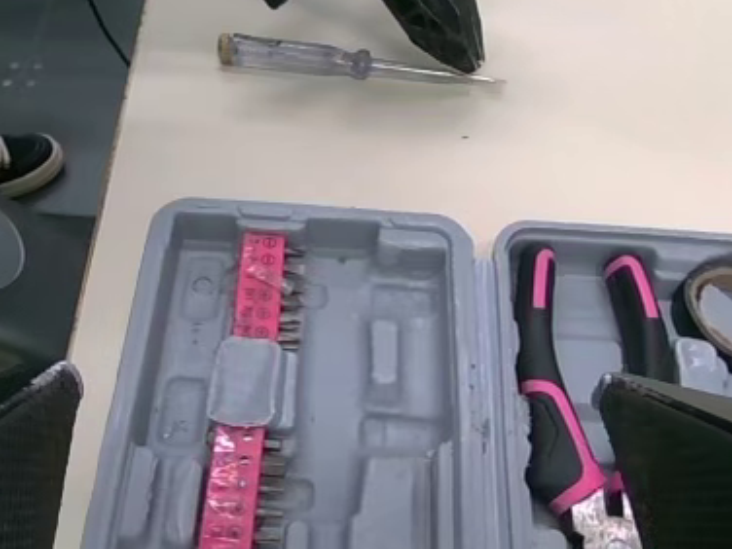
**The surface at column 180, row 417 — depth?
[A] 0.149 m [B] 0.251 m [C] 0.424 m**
[B] 0.251 m

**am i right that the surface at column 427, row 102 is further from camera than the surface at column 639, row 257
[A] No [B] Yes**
[B] Yes

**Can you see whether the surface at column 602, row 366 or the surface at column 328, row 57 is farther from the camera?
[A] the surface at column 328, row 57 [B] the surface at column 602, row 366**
[A] the surface at column 328, row 57

